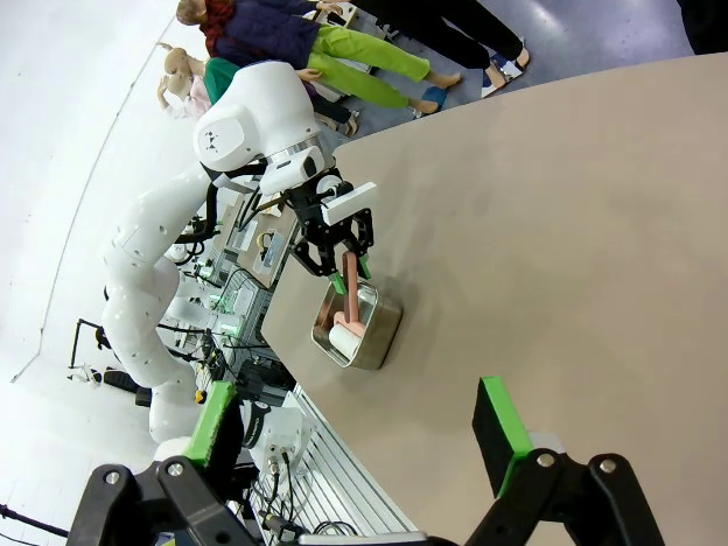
Operator: Is the pan located at x=376, y=331 or is the spot at pixel x=48, y=50 the farther one from the camera?
Robot: spot at pixel x=48, y=50
Operator: Given 1000 mm, is the spot at pixel x=418, y=141 nearer the camera than that?
Robot: yep
Operator: Can you tell how far the spot at pixel x=617, y=439 is from the camera? Give it in mm. Number only.
Robot: 284
Operator: Give the range difference of the spot at pixel x=300, y=433 relative to the spot at pixel x=680, y=98. Give it in mm. Number only.
Robot: 714
Operator: Depth check: which is nearer the camera, the spot at pixel x=592, y=431 or the spot at pixel x=357, y=82?
Robot: spot at pixel x=592, y=431
Operator: What's the distance between the pan located at x=376, y=331 and the spot at pixel x=357, y=82? Give it in mm. Number only.
Robot: 2326
